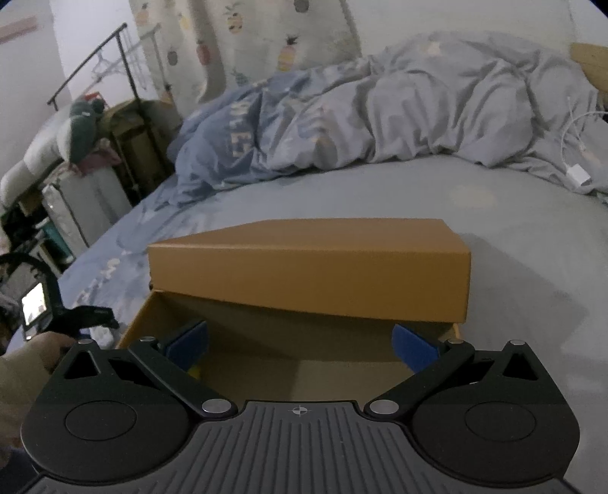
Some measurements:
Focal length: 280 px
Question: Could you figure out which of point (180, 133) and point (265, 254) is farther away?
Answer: point (180, 133)

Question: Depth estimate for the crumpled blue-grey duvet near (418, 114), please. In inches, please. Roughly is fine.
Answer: ~24 inches

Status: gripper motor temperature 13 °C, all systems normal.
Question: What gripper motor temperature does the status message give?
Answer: The status message gives a gripper motor temperature of 13 °C.

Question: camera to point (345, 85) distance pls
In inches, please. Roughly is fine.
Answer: ~28 inches

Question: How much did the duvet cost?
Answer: I can't tell what the duvet cost from a photo.

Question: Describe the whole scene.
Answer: This is a bedroom with a grey and blue bed, a crumpled duvet and a curtain with a pineapple pattern behind it. An open brown cardboard box is in front of the black gripper at the bottom of the view. On the left, a hand is near a dark device with a lit screen, and assorted belongings are piled behind it.

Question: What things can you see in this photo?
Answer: I can see a bed with a crumpled duvet, an open brown cardboard box, a patterned curtain, a white cable, a hand holding a dark device, and a black gripper.

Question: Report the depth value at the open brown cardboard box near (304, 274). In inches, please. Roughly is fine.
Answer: ~8 inches

